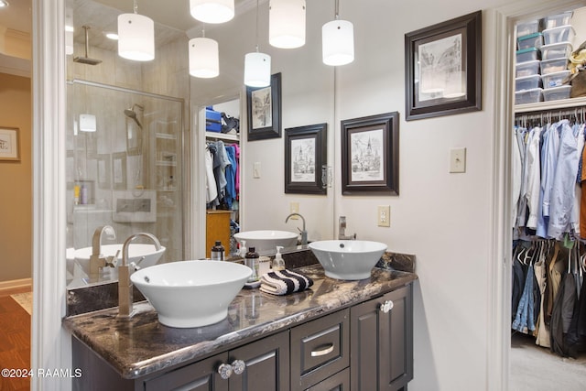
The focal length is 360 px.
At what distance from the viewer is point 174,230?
5.21 feet

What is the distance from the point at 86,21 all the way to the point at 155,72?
0.29m

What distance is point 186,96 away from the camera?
1619 millimetres

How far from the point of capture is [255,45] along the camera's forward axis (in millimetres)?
1924

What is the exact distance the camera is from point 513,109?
167cm

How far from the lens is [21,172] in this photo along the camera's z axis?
373cm

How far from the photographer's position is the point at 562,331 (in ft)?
8.92

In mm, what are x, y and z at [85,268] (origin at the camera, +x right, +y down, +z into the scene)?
(-763, 269, 1331)

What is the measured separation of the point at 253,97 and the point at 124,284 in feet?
3.77

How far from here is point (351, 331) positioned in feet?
5.03

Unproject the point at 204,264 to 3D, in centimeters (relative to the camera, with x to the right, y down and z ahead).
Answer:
(-36, 28, 149)

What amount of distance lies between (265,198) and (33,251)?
1.10 metres

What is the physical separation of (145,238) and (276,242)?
78 cm

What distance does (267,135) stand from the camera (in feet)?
6.72

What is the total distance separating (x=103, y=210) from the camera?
139 centimetres

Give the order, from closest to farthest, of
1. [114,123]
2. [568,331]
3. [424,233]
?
[114,123] → [424,233] → [568,331]

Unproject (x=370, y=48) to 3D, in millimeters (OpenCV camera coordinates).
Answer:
(445, -843, 2082)

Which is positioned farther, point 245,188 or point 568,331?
point 568,331

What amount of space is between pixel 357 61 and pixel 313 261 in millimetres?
1210

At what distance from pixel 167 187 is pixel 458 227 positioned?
1.37 m

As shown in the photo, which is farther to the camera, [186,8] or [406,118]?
[406,118]

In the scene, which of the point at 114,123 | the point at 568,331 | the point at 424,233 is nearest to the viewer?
the point at 114,123
